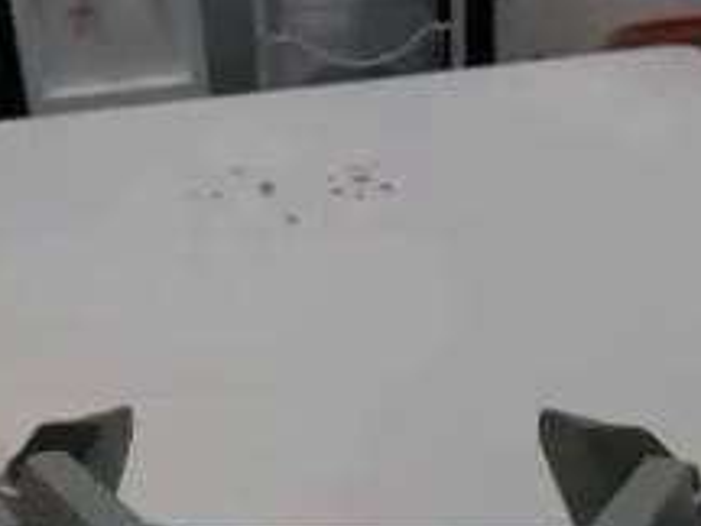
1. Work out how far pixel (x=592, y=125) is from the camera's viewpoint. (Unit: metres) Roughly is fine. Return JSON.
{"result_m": 0.67}
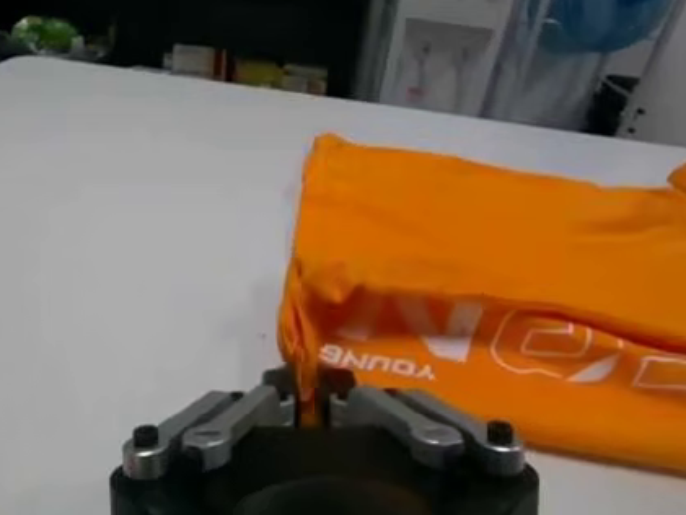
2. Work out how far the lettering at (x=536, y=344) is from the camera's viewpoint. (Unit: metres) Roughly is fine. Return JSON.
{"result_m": 0.28}
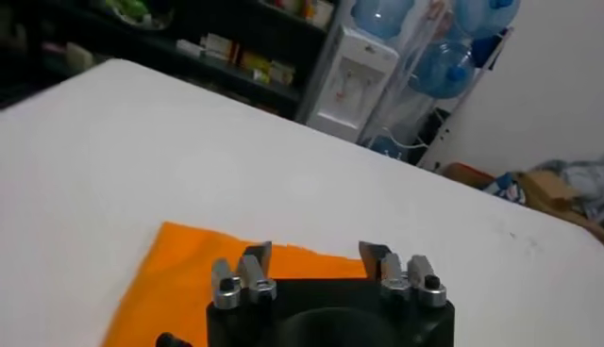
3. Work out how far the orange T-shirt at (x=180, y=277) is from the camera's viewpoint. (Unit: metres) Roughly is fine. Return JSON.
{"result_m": 0.30}
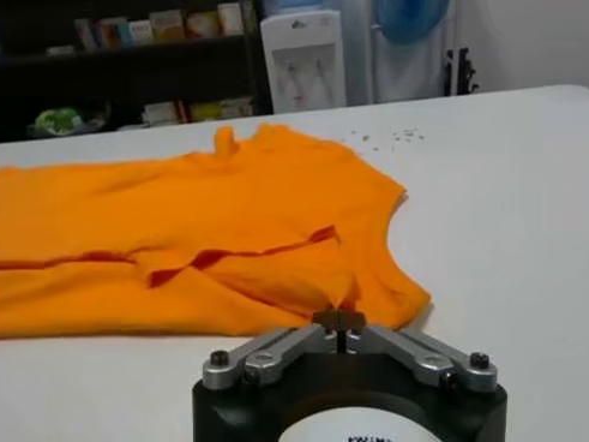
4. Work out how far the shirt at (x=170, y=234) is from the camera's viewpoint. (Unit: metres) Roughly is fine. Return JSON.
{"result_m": 0.36}
